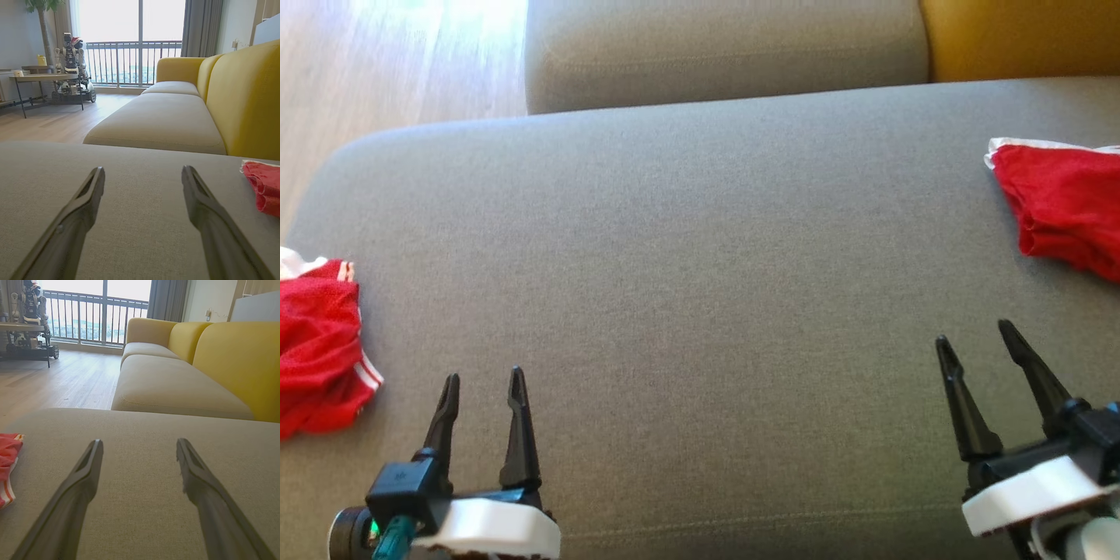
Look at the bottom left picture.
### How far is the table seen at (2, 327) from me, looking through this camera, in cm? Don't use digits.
One hundred seventy-nine centimetres.

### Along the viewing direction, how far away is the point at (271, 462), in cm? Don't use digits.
Thirty-five centimetres.

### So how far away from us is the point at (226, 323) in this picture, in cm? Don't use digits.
One hundred thirty-one centimetres.

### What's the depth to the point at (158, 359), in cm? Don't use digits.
One hundred fifty-two centimetres.

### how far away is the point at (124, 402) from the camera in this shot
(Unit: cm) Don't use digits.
Seventy-two centimetres.

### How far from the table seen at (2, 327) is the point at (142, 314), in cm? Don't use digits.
Two hundred fifty-nine centimetres.

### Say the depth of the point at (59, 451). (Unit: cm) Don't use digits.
Thirty-three centimetres.

